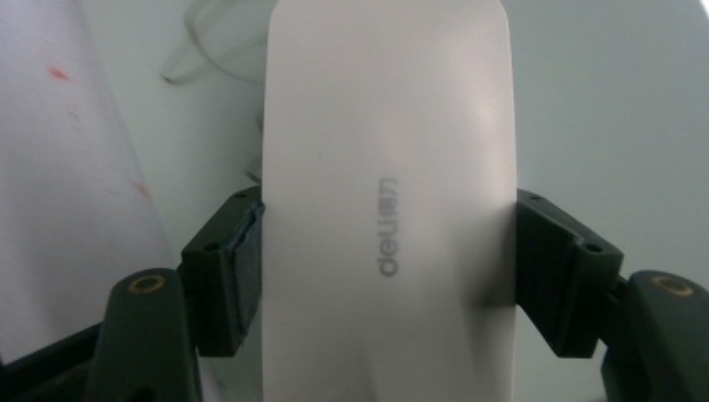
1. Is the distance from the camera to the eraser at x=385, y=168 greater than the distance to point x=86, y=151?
Nope.
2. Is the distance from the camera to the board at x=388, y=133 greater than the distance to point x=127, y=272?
Nope.
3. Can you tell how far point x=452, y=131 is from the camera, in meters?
0.085
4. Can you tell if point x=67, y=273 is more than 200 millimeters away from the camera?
Nope.
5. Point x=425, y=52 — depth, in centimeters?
8.6
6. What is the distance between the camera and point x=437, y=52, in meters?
0.086
